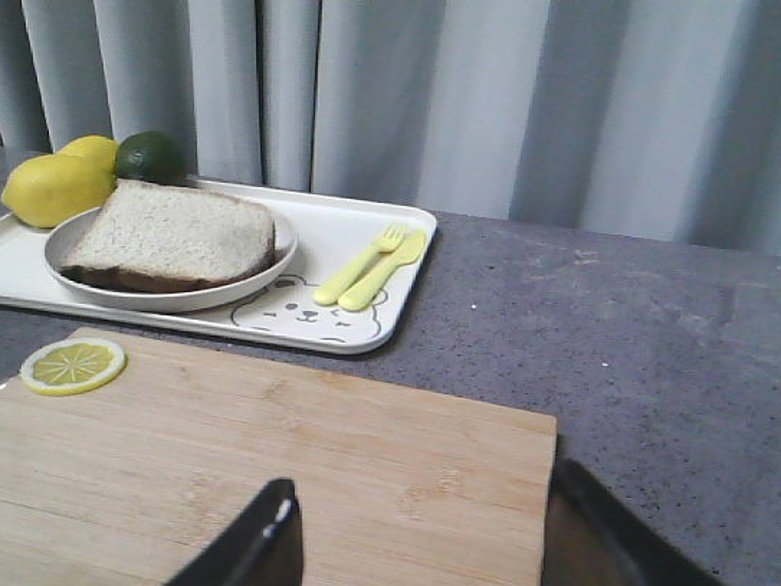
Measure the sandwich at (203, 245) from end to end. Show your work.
Actual size ~ 13.7 cm
Edges: (88, 229), (272, 255)
Size in the image = sqrt((272 - 88)**2 + (255 - 229)**2) = 186 px
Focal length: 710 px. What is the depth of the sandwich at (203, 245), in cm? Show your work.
Depth = focal length * actual size / size in the image = 710 * 13.7 / 186 = 52.3 cm
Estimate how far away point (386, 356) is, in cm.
50.6
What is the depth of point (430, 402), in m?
0.436
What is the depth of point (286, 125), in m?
0.748
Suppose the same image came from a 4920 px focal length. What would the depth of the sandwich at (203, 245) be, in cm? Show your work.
Depth = focal length * actual size / size in the image = 4920 * 13.7 / 186 = 362.4 cm
